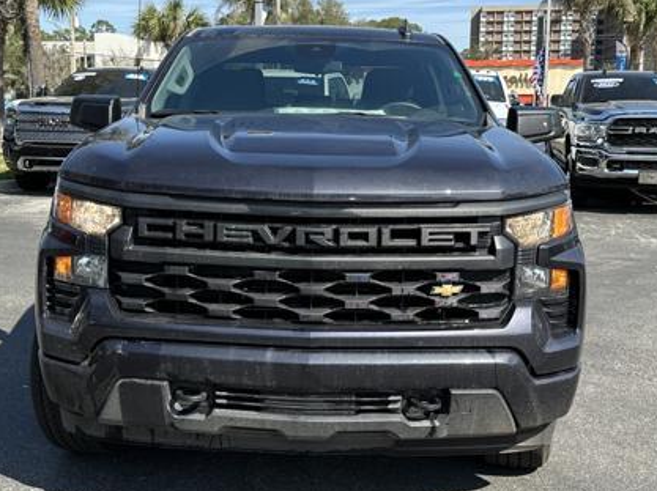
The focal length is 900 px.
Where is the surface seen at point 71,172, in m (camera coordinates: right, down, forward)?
(-0.93, -0.26, 3.20)

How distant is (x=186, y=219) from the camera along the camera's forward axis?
9.71 feet

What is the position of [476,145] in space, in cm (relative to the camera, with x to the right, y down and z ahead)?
(55, -37, 336)

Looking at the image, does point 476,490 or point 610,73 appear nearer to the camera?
point 476,490

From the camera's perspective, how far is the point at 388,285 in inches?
117

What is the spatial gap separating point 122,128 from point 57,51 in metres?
75.0

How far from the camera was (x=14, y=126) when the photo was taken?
13.0m

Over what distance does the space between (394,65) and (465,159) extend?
1.68 meters

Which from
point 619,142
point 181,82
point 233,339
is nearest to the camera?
point 233,339

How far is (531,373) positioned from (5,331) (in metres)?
3.94

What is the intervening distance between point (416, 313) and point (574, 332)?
61cm

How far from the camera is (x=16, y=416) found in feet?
14.2

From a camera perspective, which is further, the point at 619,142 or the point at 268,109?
the point at 619,142

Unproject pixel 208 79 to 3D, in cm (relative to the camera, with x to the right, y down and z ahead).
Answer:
(-60, -83, 447)

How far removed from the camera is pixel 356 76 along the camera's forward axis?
459cm

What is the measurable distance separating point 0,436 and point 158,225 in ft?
5.73

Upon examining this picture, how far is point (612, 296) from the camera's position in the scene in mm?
7302

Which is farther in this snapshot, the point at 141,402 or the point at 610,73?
the point at 610,73

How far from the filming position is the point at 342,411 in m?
2.97

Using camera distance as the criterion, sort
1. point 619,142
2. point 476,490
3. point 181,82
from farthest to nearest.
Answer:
point 619,142
point 181,82
point 476,490

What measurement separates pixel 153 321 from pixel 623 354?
12.0 ft

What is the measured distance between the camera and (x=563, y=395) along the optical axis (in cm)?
315

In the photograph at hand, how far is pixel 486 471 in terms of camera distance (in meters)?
3.84
